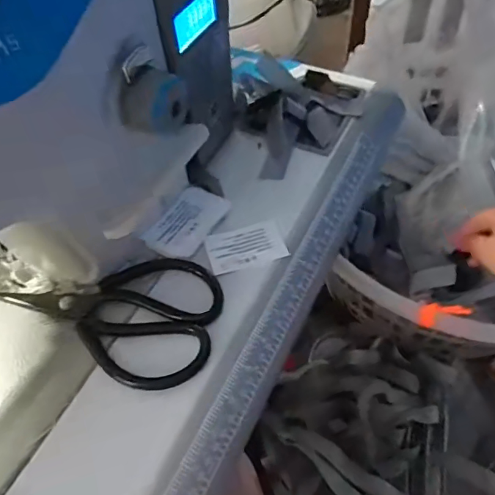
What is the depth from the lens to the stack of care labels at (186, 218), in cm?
39.8
